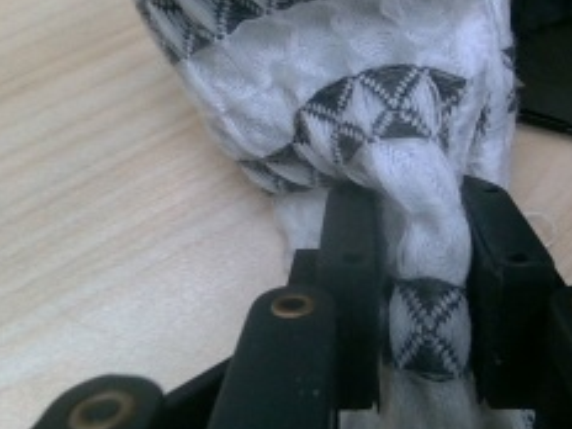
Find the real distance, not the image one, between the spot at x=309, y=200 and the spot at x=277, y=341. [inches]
1.6 inches
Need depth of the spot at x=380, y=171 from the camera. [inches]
2.9 inches
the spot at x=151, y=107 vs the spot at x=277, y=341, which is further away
the spot at x=151, y=107
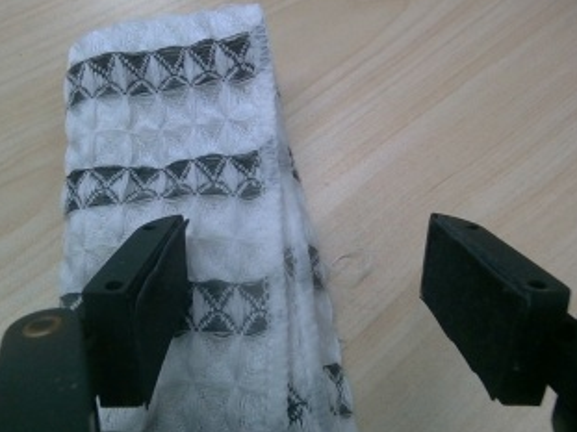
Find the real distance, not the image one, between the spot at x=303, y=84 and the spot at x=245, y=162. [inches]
2.5 inches
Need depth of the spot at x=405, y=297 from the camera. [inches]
5.3 inches
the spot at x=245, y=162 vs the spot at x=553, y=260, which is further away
the spot at x=553, y=260
